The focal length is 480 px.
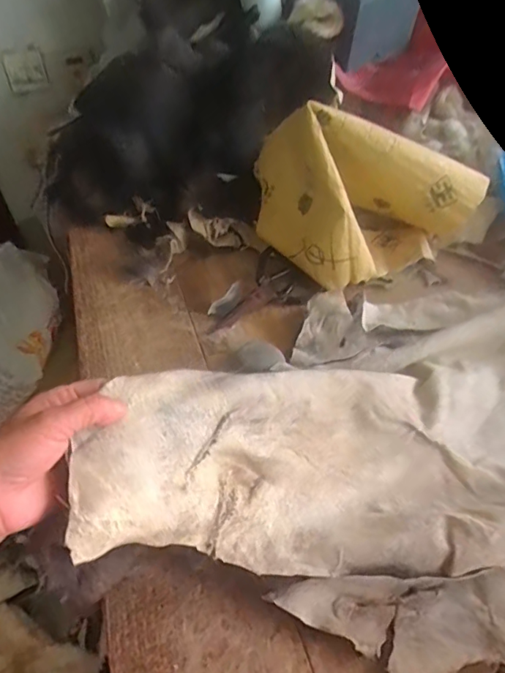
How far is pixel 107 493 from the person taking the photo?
0.320m

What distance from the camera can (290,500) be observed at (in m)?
0.427

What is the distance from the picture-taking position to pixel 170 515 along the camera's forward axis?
0.343m

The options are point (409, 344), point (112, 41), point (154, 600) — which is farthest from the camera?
point (112, 41)

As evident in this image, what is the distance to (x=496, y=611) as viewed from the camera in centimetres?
39.5

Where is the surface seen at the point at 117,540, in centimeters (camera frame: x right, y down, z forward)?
(-9.1, 13.7, 32.1)

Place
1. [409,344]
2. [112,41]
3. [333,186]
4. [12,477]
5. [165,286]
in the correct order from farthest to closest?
[112,41], [165,286], [333,186], [409,344], [12,477]

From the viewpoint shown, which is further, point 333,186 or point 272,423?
point 333,186

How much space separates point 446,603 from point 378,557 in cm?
6.8

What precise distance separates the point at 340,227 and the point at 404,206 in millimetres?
122

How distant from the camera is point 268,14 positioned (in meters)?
0.896

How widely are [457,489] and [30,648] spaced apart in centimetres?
108.9

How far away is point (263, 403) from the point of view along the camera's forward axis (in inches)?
16.02

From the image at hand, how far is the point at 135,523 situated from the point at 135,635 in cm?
13.4

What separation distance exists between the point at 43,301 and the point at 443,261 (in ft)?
3.095

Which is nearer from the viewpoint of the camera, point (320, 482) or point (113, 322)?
point (320, 482)

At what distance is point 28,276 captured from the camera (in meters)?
1.204

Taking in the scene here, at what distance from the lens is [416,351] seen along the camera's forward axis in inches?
22.08

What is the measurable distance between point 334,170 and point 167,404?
407 millimetres

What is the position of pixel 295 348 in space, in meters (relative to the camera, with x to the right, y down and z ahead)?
(0.054, 0.015, 0.599)

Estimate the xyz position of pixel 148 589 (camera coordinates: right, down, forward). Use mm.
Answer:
(-91, 222, 417)

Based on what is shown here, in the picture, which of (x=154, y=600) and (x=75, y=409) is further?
(x=154, y=600)

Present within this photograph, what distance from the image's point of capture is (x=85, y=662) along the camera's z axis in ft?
3.488
